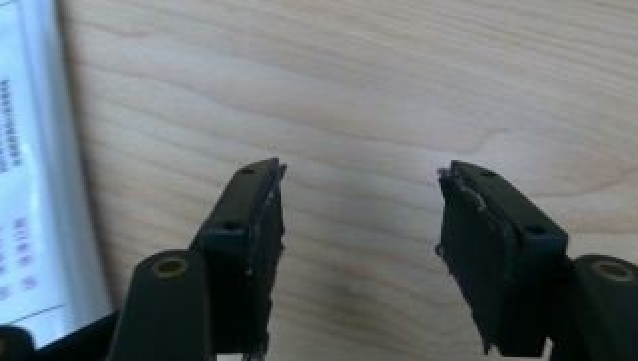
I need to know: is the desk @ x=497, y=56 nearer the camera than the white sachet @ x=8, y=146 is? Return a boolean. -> false
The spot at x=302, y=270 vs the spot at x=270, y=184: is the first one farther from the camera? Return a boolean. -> true
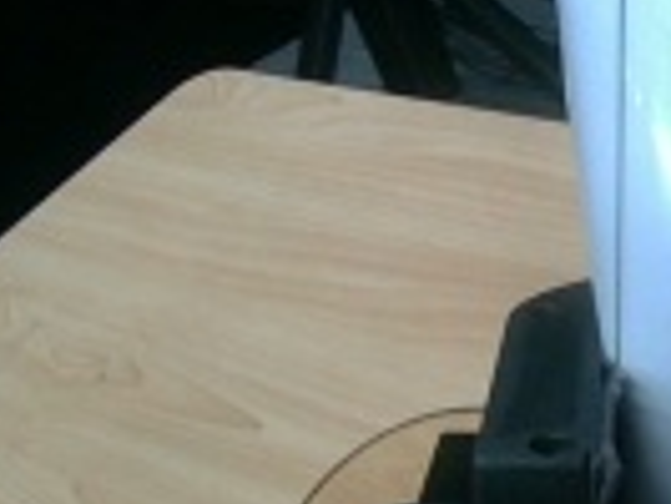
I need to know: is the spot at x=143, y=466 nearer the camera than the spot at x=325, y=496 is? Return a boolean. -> false
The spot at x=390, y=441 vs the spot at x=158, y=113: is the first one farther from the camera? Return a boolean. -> false
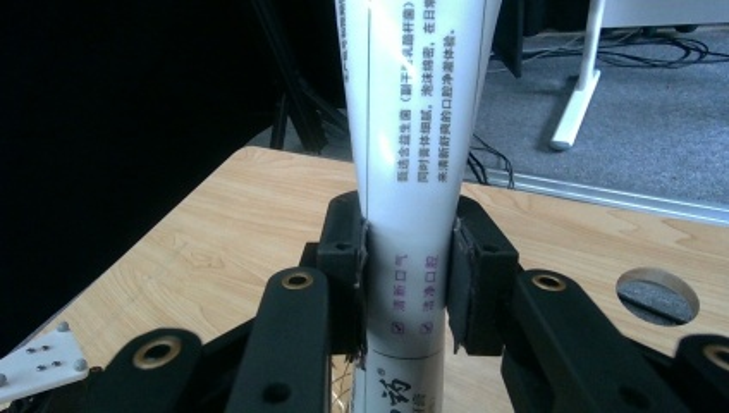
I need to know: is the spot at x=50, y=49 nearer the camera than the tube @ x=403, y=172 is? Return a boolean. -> false
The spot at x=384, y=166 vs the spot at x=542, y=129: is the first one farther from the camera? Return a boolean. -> false
